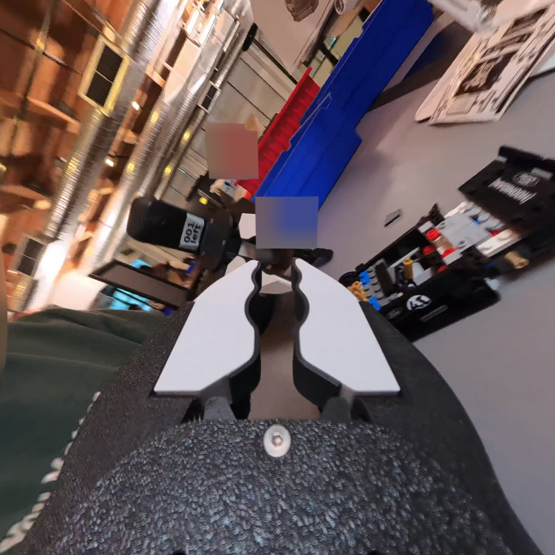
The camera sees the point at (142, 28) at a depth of 104.4 in.
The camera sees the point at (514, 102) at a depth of 7.6 in.
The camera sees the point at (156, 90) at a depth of 180.3 in.
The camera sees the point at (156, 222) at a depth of 8.9 in.
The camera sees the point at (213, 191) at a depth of 72.5 in.
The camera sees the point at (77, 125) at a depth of 126.6 in.
